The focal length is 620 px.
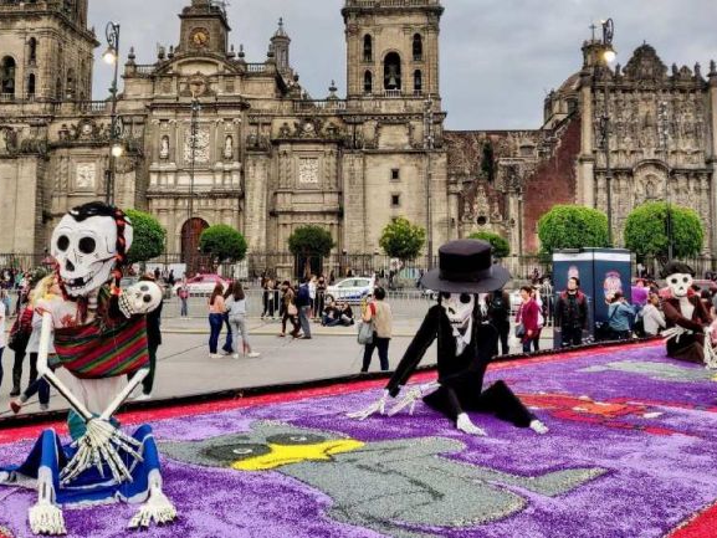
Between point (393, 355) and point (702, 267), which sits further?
point (702, 267)

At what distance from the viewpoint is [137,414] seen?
6.28m

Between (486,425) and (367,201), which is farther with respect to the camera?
(367,201)

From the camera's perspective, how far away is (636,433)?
17.6 ft

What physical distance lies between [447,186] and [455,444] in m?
37.3

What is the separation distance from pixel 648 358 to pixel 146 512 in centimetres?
920

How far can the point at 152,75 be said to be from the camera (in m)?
43.3

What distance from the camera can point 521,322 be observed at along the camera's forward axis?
1200 cm

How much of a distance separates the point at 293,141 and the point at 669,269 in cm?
3384

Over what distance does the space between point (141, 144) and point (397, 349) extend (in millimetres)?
33980

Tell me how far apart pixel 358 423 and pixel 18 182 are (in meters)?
43.9

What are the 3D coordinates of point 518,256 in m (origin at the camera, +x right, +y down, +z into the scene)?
(10.35, -0.80, 40.08)

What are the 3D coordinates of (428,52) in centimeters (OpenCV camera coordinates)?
(462, -1432, 4124)

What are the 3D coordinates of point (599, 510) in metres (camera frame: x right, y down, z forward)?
(1.39, 1.39, 3.57)

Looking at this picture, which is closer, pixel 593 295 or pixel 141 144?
pixel 593 295

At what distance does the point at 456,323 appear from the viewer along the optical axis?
5794 millimetres

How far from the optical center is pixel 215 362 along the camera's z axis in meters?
11.5

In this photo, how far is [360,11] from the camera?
41.2 meters

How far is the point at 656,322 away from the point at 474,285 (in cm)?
940

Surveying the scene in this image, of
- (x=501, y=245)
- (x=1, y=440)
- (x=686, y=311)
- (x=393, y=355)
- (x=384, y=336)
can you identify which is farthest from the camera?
(x=501, y=245)

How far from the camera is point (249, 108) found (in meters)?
42.6

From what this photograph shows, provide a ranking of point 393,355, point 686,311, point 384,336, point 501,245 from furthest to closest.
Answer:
1. point 501,245
2. point 686,311
3. point 393,355
4. point 384,336

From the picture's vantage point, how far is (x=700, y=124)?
140ft
